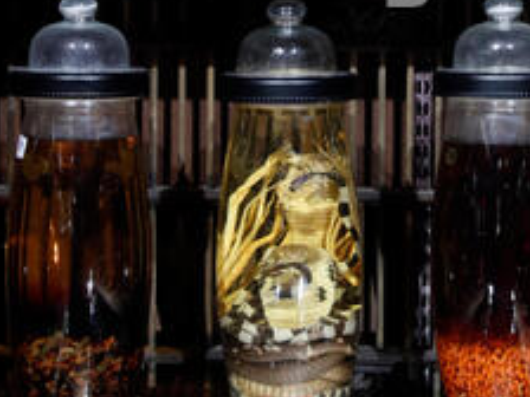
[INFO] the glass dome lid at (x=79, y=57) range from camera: 2243 millimeters
